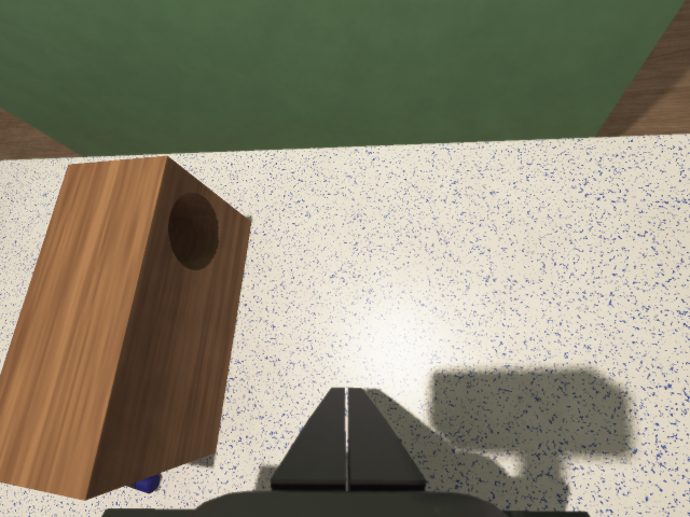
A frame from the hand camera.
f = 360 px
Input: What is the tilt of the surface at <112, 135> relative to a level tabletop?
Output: Approx. 90°.
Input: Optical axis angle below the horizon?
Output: Approx. 68°.
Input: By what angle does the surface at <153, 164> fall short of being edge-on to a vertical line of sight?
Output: Approx. 90°.
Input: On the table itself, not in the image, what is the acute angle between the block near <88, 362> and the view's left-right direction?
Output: Approx. 86°.
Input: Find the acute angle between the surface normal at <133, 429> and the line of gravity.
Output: Approx. 90°.
